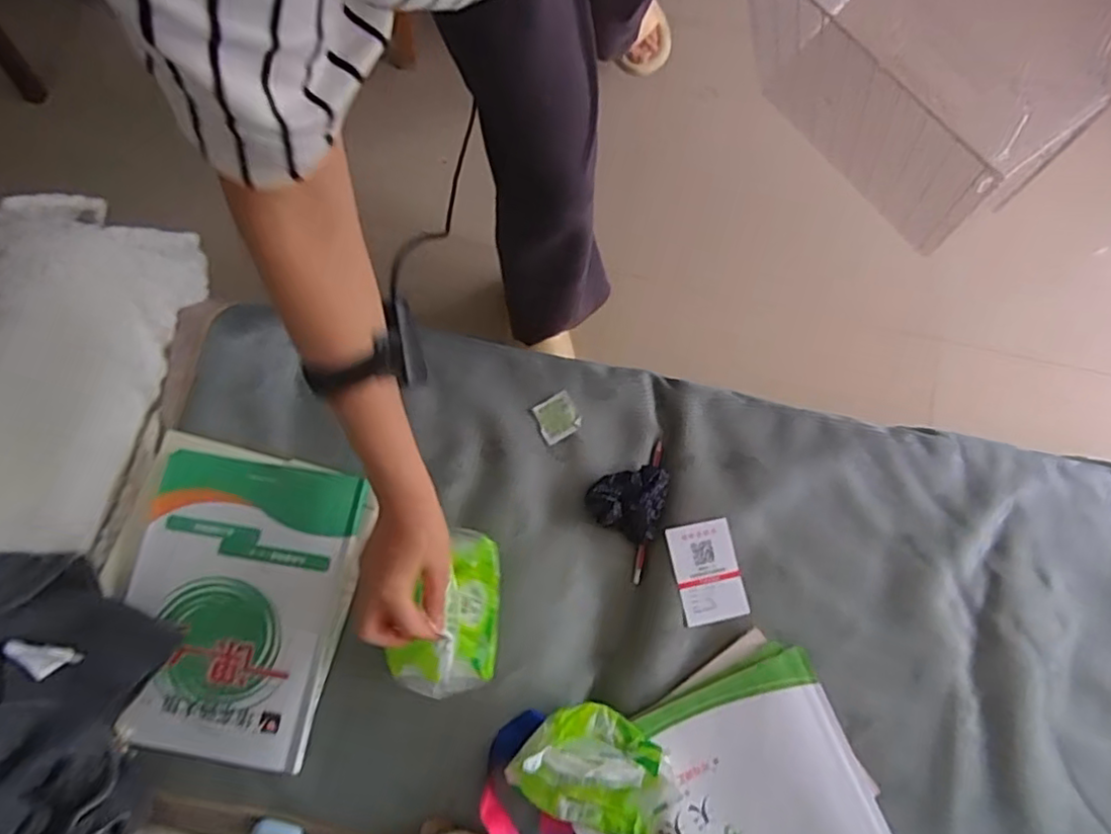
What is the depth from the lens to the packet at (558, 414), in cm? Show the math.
Opposite edges: (546, 399), (567, 438)
Real size across the view ≈ 5.1 cm
Size in the image = sqrt((567 - 546)^2 + (438 - 399)^2) = 44 px
Focal length ≈ 650 px
Distance from the camera = focal length * real size / size in the image = 650 * 5.1 / 44 = 75.3 cm
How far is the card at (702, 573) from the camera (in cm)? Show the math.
Opposite edges: (695, 522), (719, 622)
Real size across the view ≈ 10.8 cm
Size in the image = sqrt((719 - 695)^2 + (622 - 522)^2) = 103 px
Distance from the camera = focal length * real size / size in the image = 650 * 10.8 / 103 = 68.2 cm
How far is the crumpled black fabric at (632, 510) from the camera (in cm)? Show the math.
Opposite edges: (584, 502), (666, 502)
Real size across the view ≈ 8.9 cm
Size in the image = 666 - 584 = 82 px
Distance from the camera = focal length * real size / size in the image = 650 * 8.9 / 82 = 70.5 cm
